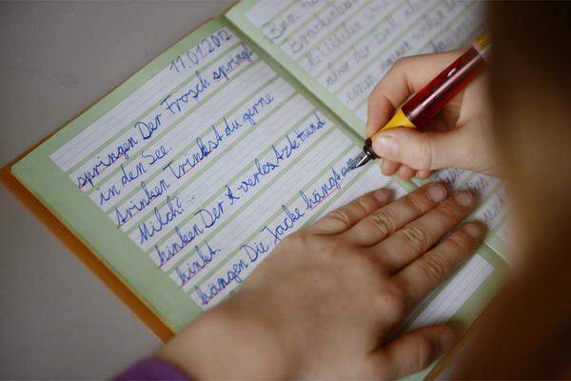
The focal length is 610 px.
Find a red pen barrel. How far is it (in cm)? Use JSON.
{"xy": [443, 88], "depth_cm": 27.7}
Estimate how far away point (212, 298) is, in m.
0.258
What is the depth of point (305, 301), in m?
0.249
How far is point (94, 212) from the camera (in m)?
0.265
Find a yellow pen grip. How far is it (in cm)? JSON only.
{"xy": [396, 122], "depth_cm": 28.1}
